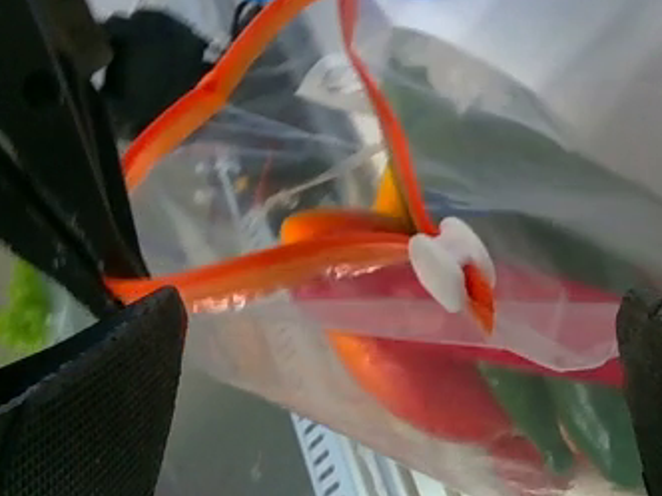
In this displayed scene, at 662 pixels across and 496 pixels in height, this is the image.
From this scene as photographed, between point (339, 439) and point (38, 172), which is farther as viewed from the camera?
point (339, 439)

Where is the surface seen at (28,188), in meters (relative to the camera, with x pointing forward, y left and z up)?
(0.191, 0.071, 0.014)

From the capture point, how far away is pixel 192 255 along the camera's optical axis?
25.4 cm

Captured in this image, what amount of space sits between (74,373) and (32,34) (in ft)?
0.307

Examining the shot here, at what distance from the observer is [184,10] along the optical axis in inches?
30.66

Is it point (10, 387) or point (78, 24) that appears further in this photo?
point (78, 24)

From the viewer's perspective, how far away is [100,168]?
21.6cm

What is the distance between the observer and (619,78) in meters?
0.369

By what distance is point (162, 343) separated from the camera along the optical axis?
0.139 m

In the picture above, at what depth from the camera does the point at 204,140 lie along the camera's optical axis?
0.262 metres

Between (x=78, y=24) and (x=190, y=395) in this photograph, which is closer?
(x=78, y=24)

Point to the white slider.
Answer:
(449, 261)

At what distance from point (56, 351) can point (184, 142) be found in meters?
0.155

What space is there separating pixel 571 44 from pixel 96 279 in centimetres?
28.8

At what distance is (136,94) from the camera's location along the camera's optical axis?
20.48 inches

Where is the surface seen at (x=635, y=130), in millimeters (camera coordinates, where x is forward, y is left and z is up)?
(360, -146, 56)

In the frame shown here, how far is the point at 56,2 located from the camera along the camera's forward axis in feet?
0.685

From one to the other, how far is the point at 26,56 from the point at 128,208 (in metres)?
0.053
